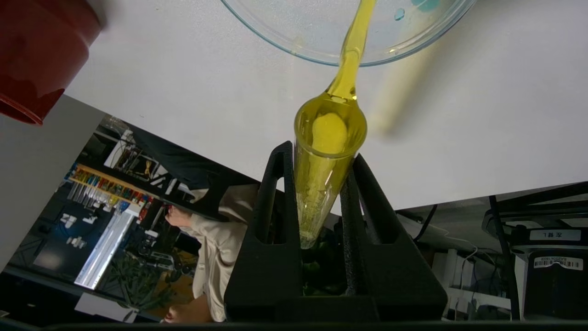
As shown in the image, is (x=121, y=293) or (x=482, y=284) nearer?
(x=482, y=284)

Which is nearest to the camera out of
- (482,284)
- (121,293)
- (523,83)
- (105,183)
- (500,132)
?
(523,83)

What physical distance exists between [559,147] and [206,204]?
3.291ft

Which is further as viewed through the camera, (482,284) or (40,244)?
(40,244)

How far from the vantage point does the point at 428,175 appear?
26.4 centimetres

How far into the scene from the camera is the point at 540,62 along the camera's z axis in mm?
132

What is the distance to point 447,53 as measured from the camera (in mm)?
145

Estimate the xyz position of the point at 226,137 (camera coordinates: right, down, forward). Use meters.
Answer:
(-0.081, -0.032, 0.369)

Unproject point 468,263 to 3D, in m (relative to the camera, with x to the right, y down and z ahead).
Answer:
(1.726, 0.974, 2.854)

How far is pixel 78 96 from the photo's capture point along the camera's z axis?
43.4 centimetres

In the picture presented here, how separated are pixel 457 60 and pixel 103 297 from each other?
12.744ft

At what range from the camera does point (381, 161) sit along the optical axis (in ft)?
0.89

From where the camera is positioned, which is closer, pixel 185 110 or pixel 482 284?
pixel 185 110

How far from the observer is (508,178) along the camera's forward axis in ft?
0.73

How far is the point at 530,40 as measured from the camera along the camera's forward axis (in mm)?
125

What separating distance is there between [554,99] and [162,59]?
269mm

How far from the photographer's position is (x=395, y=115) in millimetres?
204

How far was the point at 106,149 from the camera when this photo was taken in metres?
2.79

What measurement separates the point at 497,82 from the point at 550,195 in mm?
178

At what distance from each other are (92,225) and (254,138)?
11.687 feet

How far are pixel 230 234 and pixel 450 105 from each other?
0.96 metres

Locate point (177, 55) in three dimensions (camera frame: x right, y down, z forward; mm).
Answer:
(-92, -86, 238)

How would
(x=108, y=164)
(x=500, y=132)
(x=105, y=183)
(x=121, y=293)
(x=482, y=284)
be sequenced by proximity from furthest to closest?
(x=121, y=293) → (x=482, y=284) → (x=108, y=164) → (x=105, y=183) → (x=500, y=132)
